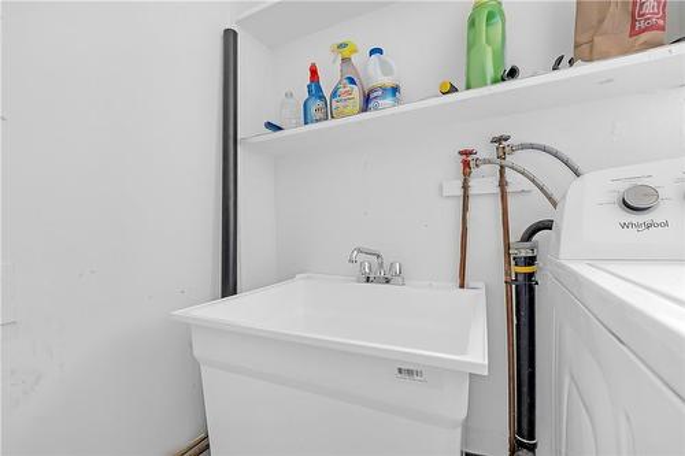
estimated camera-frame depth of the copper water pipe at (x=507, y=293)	1.08 metres
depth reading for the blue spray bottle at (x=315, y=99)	1.35 metres
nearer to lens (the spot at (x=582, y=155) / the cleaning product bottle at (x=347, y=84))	The spot at (x=582, y=155)
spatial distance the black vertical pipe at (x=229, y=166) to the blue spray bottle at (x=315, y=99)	0.42 metres
